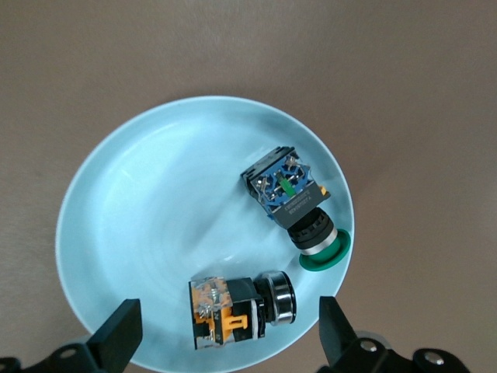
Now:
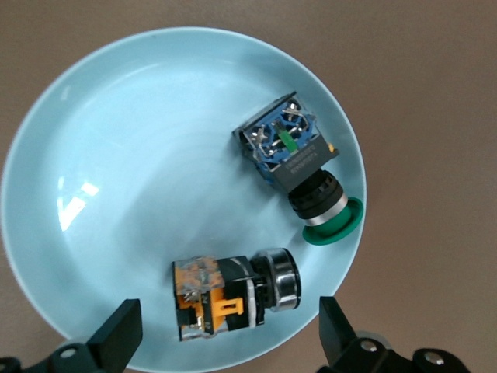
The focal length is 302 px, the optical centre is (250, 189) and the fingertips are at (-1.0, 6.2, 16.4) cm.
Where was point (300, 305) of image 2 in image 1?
[296, 321]
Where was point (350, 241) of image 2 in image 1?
[340, 267]
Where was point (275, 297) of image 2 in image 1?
[274, 313]
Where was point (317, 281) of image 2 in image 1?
[310, 299]
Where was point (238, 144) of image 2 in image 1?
[246, 185]
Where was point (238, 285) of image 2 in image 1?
[243, 304]
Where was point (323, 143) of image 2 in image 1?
[316, 188]
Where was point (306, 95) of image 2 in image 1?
[303, 145]
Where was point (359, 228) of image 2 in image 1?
[347, 255]
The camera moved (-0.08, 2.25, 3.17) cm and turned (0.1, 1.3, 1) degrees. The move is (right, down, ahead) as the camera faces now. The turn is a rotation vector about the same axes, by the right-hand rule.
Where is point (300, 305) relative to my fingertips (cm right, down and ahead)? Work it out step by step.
Match in image 1: (296, 321)
Lens distortion: small, but the shift is too small to rely on once the turn is undone
Depth ≈ 18.9 cm
Right of the camera = (x − centre x) × depth / focal length = (300 − 250) × 18.9 / 302 = 3.1 cm
Down from the camera = (y − centre y) × depth / focal length = (305 − 189) × 18.9 / 302 = 7.3 cm
From the fingertips = (right, down, depth) − fingertips = (3.1, 7.3, 18.9) − (-1.0, 6.2, 16.4) = (4.1, 1.1, 2.5) cm
Between the fingers? no
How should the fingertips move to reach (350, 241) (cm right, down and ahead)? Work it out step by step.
Match in image 1: (340, 267)
Lens distortion: small
Corrected for the turn = (340, 267) rotated by (-0.1, -1.3, -1) degrees = (334, 266)
Parallax in y = 266 − 241 = 25 px
Pixels from centre = 266 − 189 = 77 px
Depth = (focal length × move down − pixels from centre × move ahead) / parallax = (302 × 2.25 − 77 × 3.17) / 25 = (679.5 − 244.09) / 25 = 435.41 / 25 = 17.4 cm
Right of the camera = (x − centre x) × depth / focal length = (350 − 250) × 17.4 / 302 = 5.8 cm
Down from the camera = (y − centre y) × depth / focal length = (241 − 189) × 17.4 / 302 = 3.0 cm
From the fingertips = (right, down, depth) − fingertips = (5.8, 3.0, 17.4) − (-1.0, 6.2, 16.4) = (6.8, -3.2, 1.0) cm
Between the fingers? no
